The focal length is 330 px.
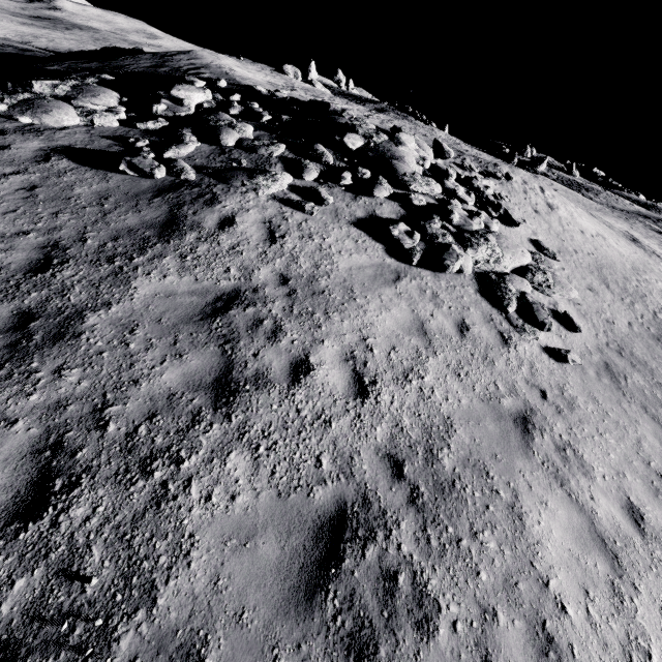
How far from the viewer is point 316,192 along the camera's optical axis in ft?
29.9

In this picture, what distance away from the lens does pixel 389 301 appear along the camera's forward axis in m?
7.27

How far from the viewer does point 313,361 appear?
217 inches

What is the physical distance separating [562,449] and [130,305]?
25.7 ft

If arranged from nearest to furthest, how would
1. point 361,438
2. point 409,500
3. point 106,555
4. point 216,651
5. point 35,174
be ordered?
1. point 216,651
2. point 106,555
3. point 409,500
4. point 361,438
5. point 35,174

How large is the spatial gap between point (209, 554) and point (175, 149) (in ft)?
32.3

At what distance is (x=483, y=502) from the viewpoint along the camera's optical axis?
4.59 meters

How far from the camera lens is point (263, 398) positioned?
4793 millimetres

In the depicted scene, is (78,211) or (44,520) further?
(78,211)

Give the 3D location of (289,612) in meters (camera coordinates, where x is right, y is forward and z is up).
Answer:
(-0.40, 3.18, -2.71)

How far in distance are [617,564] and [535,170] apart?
85.5 m

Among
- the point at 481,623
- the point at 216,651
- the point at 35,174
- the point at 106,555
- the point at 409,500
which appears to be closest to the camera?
the point at 216,651

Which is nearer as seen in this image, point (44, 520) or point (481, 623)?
point (44, 520)

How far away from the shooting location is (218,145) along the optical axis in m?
10.0

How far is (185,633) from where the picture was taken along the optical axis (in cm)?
291

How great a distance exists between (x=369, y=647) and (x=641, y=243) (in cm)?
2952

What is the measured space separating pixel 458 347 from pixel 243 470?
4.99 metres

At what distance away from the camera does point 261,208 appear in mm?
8211

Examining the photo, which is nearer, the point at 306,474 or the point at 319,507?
the point at 319,507

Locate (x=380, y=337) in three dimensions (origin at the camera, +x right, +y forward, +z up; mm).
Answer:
(952, 6410, -130)

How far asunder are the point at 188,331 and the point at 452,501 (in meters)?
4.65

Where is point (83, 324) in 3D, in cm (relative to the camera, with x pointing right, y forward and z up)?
(-376, 502, 10)

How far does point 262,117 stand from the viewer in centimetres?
1164
